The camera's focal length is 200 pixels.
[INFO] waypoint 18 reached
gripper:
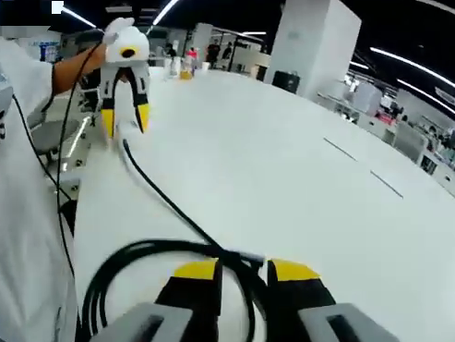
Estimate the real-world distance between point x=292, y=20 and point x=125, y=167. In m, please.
Approx. 3.825 m
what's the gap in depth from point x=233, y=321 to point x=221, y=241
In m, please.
Approx. 0.067 m
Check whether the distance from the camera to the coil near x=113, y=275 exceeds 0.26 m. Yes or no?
No
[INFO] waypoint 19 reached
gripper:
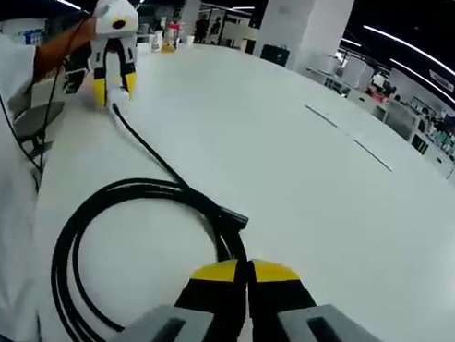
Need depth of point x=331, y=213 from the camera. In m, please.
Approx. 0.197 m
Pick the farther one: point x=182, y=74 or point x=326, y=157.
Point x=182, y=74
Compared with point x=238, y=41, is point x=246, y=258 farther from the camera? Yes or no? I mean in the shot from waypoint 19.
No
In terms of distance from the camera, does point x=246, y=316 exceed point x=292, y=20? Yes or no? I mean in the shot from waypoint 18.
No
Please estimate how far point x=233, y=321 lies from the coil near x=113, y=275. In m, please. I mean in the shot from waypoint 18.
Approx. 0.105 m
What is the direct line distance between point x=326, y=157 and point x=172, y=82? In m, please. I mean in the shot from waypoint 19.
Approx. 0.402 m
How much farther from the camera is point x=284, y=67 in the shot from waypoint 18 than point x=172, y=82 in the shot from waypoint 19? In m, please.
2.566 m
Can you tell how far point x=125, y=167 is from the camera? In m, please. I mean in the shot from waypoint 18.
Approx. 0.254 m
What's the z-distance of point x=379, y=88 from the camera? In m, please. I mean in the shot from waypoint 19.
Approx. 4.673 m
